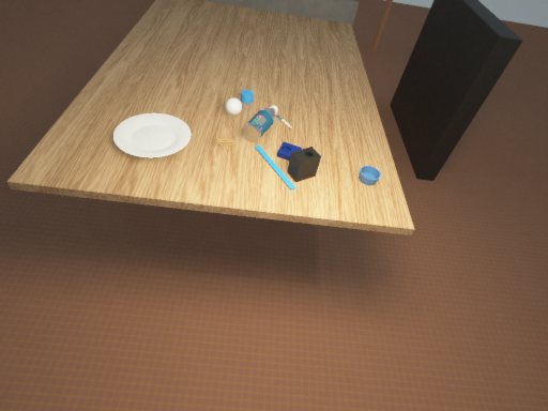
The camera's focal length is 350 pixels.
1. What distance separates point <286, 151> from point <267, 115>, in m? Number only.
0.140
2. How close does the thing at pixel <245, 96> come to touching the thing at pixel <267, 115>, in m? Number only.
0.093
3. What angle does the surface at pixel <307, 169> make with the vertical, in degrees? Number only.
0
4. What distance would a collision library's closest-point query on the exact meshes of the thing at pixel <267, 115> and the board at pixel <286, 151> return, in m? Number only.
0.067
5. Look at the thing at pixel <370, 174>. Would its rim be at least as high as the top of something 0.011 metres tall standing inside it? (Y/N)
Y
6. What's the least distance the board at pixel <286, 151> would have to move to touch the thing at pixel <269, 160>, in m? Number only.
0.024
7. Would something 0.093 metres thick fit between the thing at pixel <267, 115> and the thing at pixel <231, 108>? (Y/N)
N
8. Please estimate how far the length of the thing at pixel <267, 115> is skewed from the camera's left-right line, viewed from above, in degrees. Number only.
65
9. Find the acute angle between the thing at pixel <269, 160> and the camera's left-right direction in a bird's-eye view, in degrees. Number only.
58
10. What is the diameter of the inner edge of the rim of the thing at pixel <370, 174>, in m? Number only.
0.055
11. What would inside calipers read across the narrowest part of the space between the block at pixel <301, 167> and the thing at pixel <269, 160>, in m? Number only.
0.014
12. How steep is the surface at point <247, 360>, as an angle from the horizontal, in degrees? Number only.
0
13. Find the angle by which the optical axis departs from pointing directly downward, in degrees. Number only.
44
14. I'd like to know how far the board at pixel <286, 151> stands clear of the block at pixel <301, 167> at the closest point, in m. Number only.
0.027
